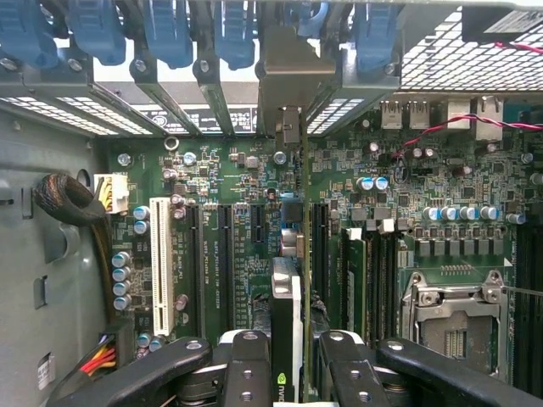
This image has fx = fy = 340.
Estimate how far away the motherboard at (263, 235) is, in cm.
23.1
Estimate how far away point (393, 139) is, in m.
0.219
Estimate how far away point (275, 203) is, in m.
0.220
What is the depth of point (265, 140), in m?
0.219
